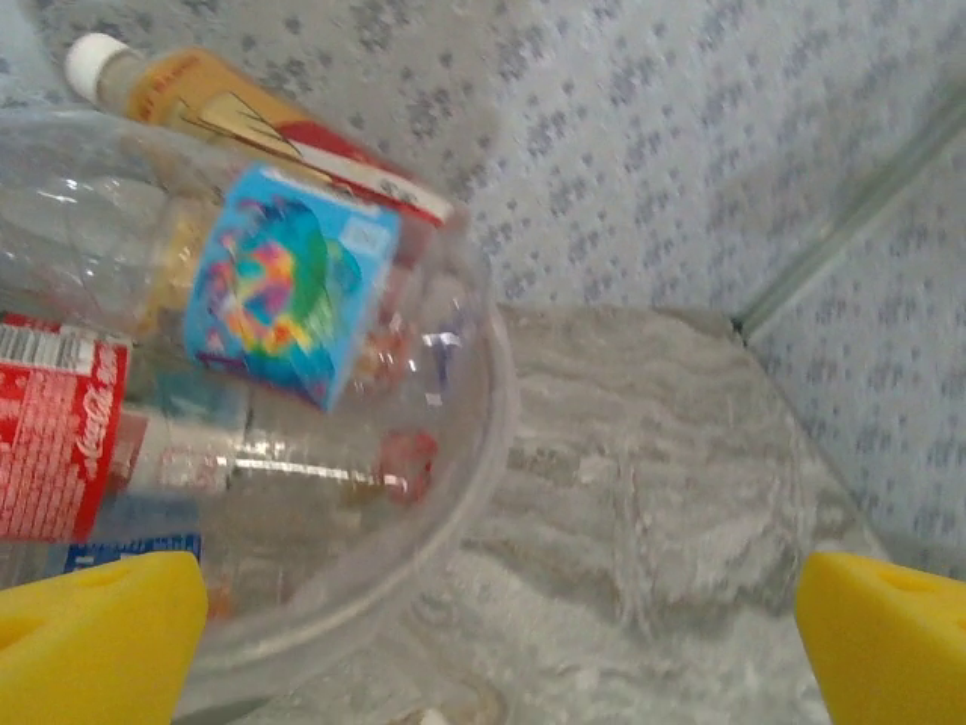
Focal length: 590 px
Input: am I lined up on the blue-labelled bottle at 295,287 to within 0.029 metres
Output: nope
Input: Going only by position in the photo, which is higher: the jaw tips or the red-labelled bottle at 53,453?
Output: the red-labelled bottle at 53,453
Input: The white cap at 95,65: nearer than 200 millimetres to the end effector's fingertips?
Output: nope
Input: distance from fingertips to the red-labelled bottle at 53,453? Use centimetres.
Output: approx. 13.4 centimetres
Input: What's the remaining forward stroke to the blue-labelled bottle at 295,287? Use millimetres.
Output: approx. 97 millimetres
